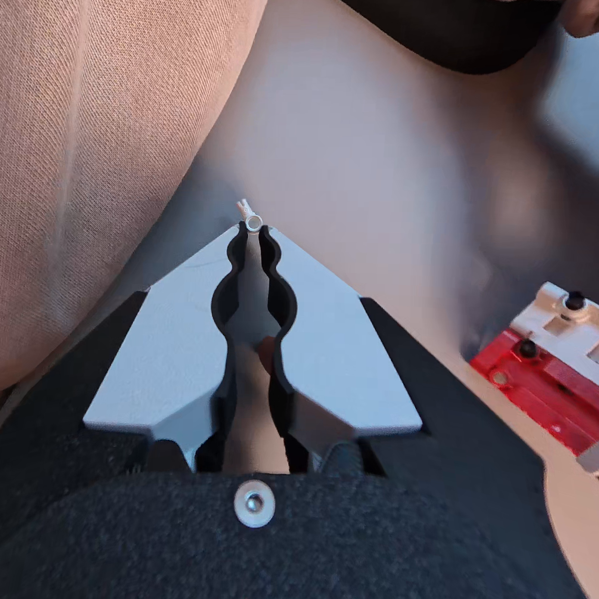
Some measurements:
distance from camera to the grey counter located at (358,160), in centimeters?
16.9 cm.
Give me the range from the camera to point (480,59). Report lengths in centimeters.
18.1 cm.
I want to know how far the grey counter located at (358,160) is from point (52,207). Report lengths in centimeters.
13.5 cm.
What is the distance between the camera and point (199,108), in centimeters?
11.8 cm.
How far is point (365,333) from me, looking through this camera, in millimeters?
88 mm.
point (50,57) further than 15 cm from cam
No.
